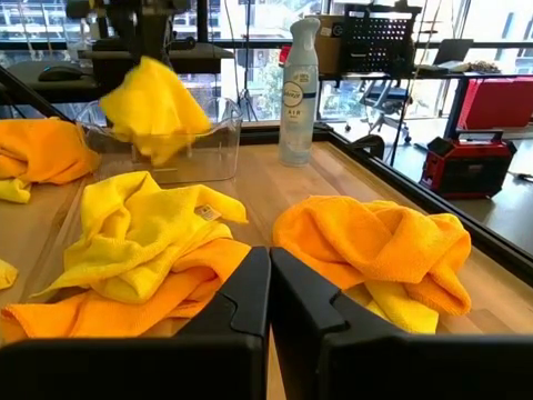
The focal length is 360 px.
Check which of the orange towel at (37, 151) and the cloth at (392, 249) is farther from the camera.
Answer: orange towel
Quick check: width of the yellow towel at (156, 115) (m)? Leave out the unit.
Answer: 0.123
Estimate the distance between the camera and the yellow towel at (156, 115). Use m. Leave out the unit.
Answer: 0.518
